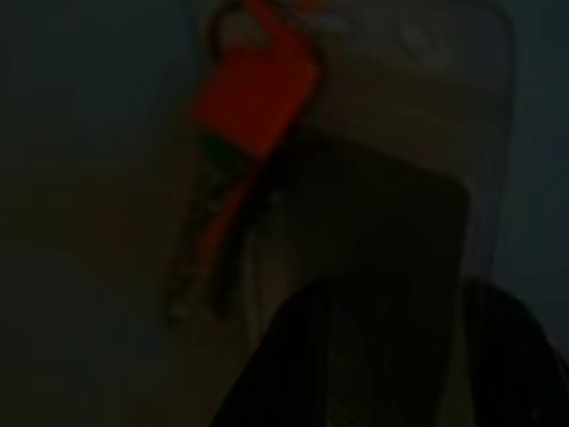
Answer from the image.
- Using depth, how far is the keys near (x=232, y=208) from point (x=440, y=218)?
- roughly 3.9 cm
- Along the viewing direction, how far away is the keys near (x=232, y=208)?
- roughly 11.0 cm
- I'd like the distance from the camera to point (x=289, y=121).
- roughly 10.6 cm
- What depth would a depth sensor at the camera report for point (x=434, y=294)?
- roughly 9.4 cm
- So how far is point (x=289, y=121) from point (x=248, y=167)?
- roughly 1.1 cm
